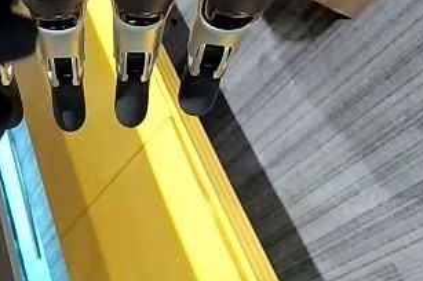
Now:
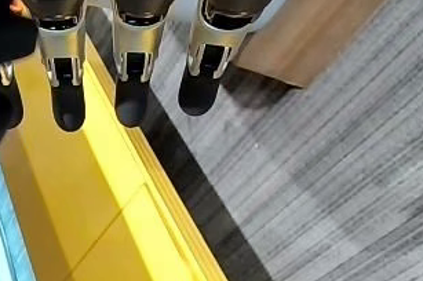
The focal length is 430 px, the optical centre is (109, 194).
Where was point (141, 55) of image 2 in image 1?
on the gripper
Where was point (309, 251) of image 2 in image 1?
[335, 195]
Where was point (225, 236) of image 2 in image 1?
[248, 178]
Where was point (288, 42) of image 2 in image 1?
out of view
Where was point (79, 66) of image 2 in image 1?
on the gripper
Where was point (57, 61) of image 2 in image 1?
on the gripper
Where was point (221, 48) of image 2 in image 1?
on the gripper
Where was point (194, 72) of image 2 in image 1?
on the gripper
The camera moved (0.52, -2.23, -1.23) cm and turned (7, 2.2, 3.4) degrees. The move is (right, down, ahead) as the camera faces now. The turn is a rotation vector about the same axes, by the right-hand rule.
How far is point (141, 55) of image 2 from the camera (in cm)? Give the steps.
Match in image 1: it moves with the camera, so can't triangulate
Estimated depth ≈ 16.2 cm
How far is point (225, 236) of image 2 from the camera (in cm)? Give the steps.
Match in image 1: (248, 178)
Lens distortion: small
With the camera's turn undone = (248, 178) rotated by (-7, -2.2, -3.4) degrees = (231, 223)
Disparity in y = 223 - 236 = -13 px
Pixels from centre = 223 - 194 = 29 px
Depth = (focal length * move down - pixels from centre * move ahead) / disparity = (430 * (-2.23) - 29 * (-1.23)) / (-13) = (-958.9 - (-35.67)) / (-13) = -923.23 / (-13) = 71.0 cm
